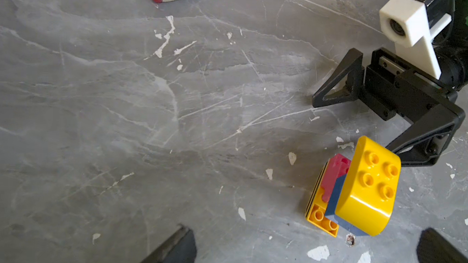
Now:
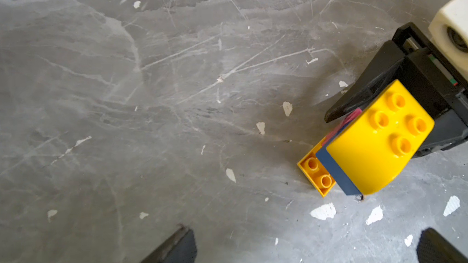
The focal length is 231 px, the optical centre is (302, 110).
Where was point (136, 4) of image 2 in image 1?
[179, 67]
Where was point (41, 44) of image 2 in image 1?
[105, 95]
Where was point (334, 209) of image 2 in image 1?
[328, 251]
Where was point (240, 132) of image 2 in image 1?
[252, 177]
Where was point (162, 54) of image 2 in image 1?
[195, 107]
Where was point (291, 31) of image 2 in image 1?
[298, 93]
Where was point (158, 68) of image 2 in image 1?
[191, 119]
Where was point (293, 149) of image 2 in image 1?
[294, 194]
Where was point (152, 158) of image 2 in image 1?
[179, 194]
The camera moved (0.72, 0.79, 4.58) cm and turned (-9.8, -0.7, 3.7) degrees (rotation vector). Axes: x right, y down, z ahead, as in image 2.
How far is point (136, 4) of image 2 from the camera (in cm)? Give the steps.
Match in image 1: (179, 67)
Lens distortion: small, but non-square pixels can throw off triangulation
Estimated depth ~ 20.2 cm
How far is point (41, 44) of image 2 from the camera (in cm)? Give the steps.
Match in image 1: (105, 95)
Lens distortion: small
Corrected for the turn = (105, 95) rotated by (9.8, 0.7, -3.7) degrees = (104, 68)
Shift in x = 104 - 41 = 63 px
Pixels from centre = 104 - 302 = -198 px
Depth = (focal length * move right - pixels from centre * move ahead) / shift = (231 * 0.72 - (-198) * 4.58) / 63 = (166.32 - (-906.84)) / 63 = 1073.16 / 63 = 17.0 cm
